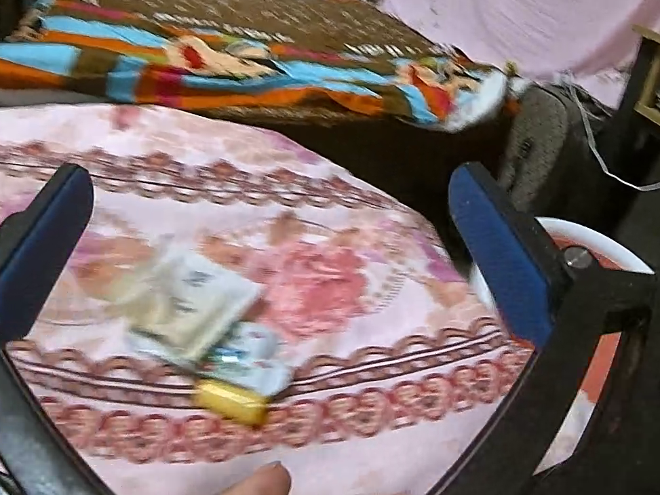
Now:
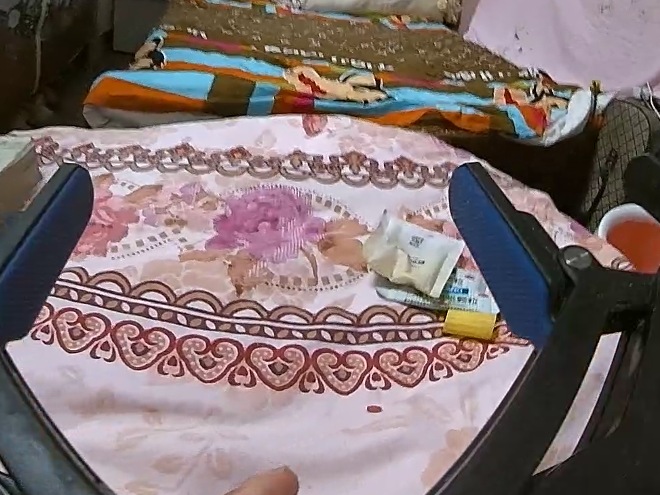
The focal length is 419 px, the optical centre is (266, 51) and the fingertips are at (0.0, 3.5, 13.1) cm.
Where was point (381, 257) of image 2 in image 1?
[134, 299]
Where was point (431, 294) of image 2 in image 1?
[190, 355]
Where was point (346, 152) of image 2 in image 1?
[149, 154]
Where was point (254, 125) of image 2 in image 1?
[62, 115]
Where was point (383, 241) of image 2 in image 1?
[148, 276]
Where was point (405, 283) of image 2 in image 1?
[159, 336]
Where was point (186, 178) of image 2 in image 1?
out of view
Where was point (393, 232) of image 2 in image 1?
[169, 265]
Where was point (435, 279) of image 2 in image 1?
[198, 335]
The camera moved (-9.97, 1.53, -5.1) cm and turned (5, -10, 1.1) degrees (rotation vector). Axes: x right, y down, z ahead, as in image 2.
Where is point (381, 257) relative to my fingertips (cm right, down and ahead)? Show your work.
In image 1: (134, 299)
Lens distortion: too large to triangulate
Estimated depth ≈ 21.5 cm
Right of the camera ≈ 6.7 cm
Down from the camera ≈ 12.0 cm
Offset = (right, down, depth) - fingertips = (6.7, 12.0, 21.5) - (0.0, 3.5, 13.1) = (6.7, 8.5, 8.4) cm
Is that point where the fingertips would close? no
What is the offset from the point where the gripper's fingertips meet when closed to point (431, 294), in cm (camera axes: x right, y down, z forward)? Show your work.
In image 1: (190, 355)
Lens distortion: too large to triangulate
Estimated depth ≈ 19.1 cm
Right of the camera ≈ 9.2 cm
Down from the camera ≈ 13.6 cm
Offset = (right, down, depth) - fingertips = (9.2, 13.6, 19.1) - (0.0, 3.5, 13.1) = (9.2, 10.1, 6.0) cm
Is that point where the fingertips would close? no
